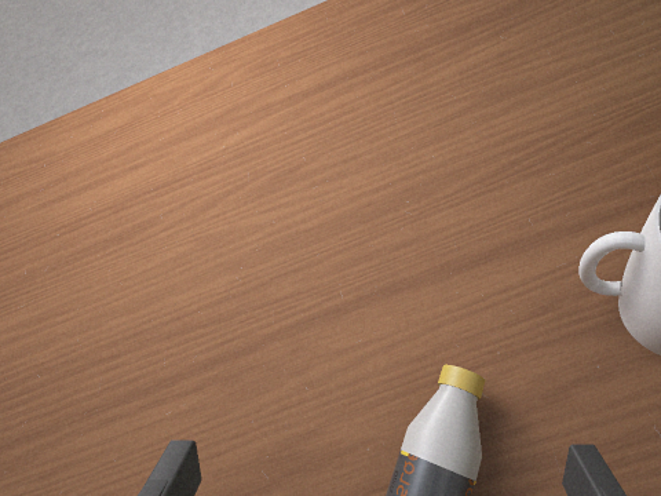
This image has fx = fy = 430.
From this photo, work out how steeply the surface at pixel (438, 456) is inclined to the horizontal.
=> ~6°
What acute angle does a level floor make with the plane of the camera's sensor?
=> ~35°
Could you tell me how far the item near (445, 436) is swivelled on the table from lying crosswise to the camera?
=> ~65°
